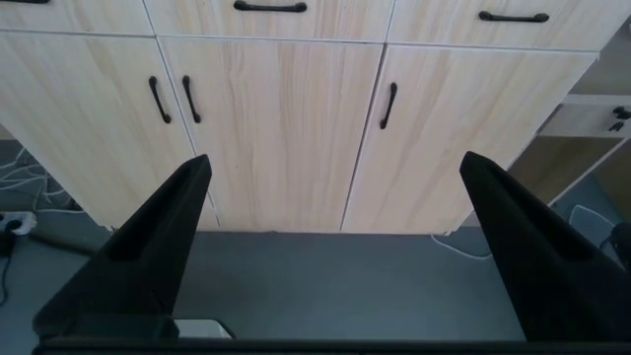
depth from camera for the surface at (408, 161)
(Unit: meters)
I'd estimate 0.926 m.
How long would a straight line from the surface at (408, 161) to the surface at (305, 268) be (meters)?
I get 0.536 m.
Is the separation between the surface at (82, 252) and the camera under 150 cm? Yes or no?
yes
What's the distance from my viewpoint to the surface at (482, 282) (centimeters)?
Its depth is about 117.1 cm.
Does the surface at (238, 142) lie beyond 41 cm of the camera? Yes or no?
yes
